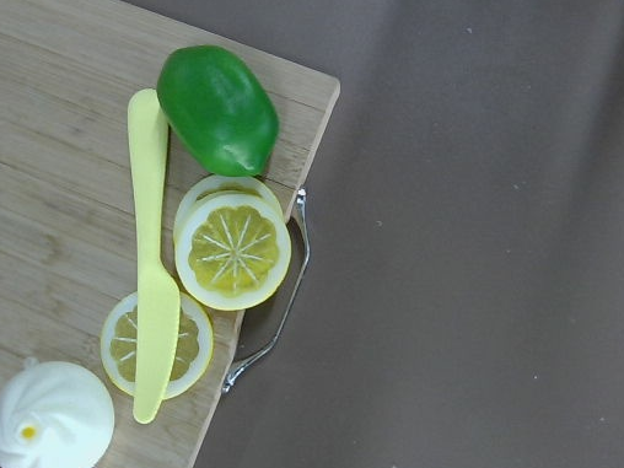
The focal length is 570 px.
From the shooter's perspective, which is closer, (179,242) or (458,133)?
(179,242)

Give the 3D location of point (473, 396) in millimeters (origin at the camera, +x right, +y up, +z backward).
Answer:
(85, -85, -300)

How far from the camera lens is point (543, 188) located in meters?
0.311

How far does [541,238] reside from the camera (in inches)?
12.11

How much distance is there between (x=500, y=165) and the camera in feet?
1.026

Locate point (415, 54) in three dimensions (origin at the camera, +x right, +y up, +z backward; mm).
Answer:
(58, 100, -321)

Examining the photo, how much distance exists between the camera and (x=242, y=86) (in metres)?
0.264

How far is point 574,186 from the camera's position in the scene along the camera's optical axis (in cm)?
31.0

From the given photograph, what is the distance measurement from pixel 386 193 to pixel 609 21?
0.156 m

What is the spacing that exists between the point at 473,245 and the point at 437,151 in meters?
0.054

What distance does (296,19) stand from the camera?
0.325 metres

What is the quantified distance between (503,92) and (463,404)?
170 millimetres

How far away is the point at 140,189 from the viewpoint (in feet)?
0.984

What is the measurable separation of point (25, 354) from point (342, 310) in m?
0.171

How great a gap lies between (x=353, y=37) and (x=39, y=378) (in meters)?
0.243

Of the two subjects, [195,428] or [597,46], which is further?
[597,46]

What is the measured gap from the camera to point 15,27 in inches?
12.65

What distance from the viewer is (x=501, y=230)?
30.9 cm

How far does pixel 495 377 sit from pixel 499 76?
0.163 metres

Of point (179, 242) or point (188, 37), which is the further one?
point (188, 37)

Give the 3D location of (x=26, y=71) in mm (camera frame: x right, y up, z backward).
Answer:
(-161, 91, -318)
